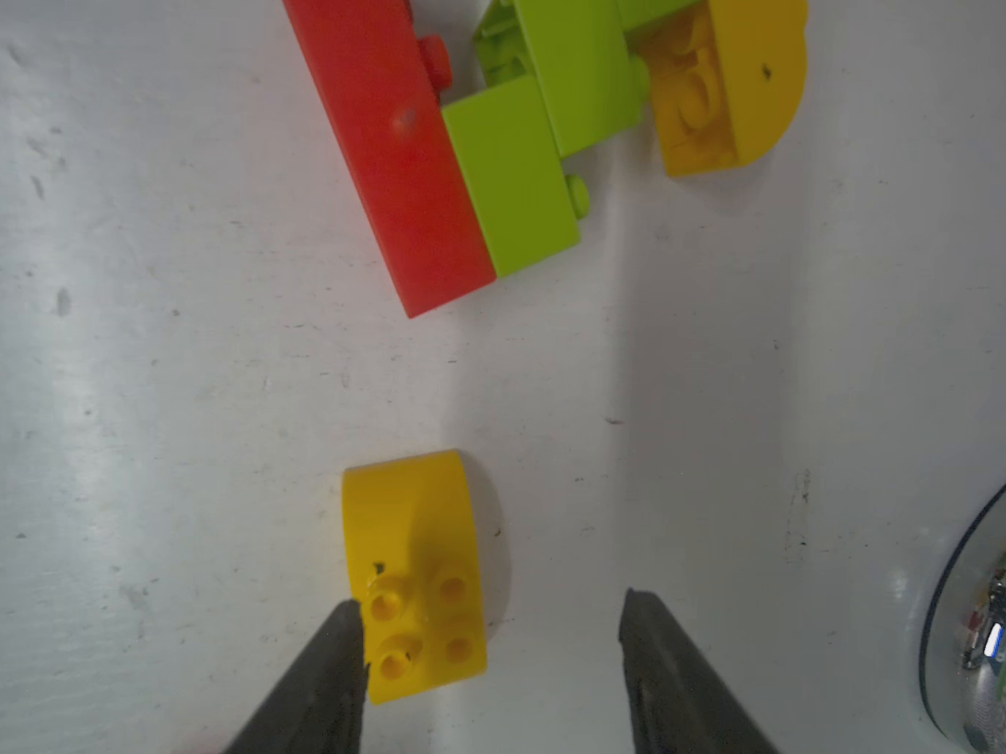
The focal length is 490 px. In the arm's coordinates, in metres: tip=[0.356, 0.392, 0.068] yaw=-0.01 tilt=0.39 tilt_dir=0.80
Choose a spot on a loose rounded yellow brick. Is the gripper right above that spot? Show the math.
Loose rounded yellow brick: at (415, 564)
Where the gripper would land: (436, 527)
Offset right in the picture: about -0.006 m
Offset up in the picture: about -0.008 m
Picture right, in the arm's axes = (cos(yaw), sin(yaw)) = (cos(-0.01), sin(-0.01)) = (1.000, -0.010)
Picture up, in the arm's axes = (-sin(yaw), cos(yaw)) = (0.010, 1.000)
Move = offset right * picture right + offset up * picture up = -0.006 * (1.000, -0.010) + (-0.008) * (0.010, 1.000) = (-0.006, -0.008) m
New position = tip + move = (0.356, 0.392) + (-0.006, -0.008) = (0.350, 0.384) m
Distance to move = sqrt((-0.006)^2 + (-0.008)^2) = 0.010 m
Lined up (within 0.02 m)? 0.010 < 0.02, so yes
